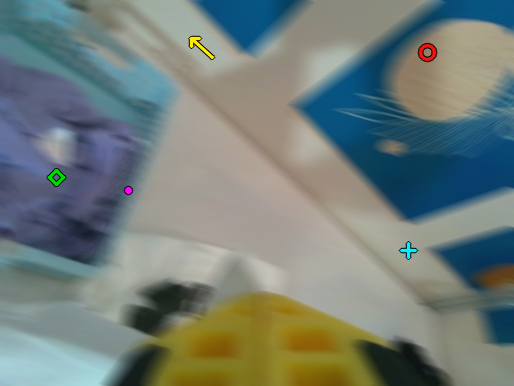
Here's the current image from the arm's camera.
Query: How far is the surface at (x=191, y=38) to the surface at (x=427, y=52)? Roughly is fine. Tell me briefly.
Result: Just about 38 cm.
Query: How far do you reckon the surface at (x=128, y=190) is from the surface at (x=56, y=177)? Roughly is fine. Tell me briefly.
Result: Approximately 7 cm.
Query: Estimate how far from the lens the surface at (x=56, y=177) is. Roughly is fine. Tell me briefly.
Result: Estimated at 31 cm.
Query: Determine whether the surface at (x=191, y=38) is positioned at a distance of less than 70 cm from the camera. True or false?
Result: True
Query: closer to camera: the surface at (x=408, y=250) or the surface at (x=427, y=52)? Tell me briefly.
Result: The surface at (x=427, y=52), it seems.
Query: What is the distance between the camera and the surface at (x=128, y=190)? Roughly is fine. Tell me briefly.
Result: Around 34 cm.
